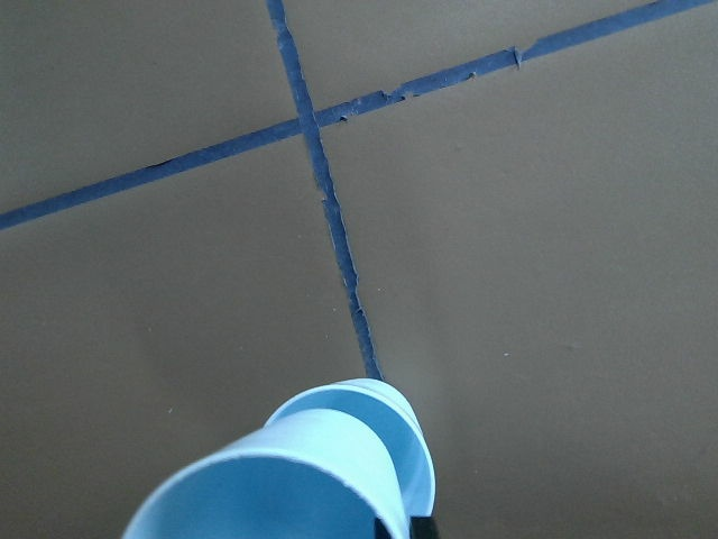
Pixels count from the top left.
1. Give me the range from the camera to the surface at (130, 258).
319 mm
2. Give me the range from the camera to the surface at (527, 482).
283 mm
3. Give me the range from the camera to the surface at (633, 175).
282 mm
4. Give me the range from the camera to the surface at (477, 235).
292 mm
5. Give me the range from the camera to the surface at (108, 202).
322 mm
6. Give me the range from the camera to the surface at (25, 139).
331 mm
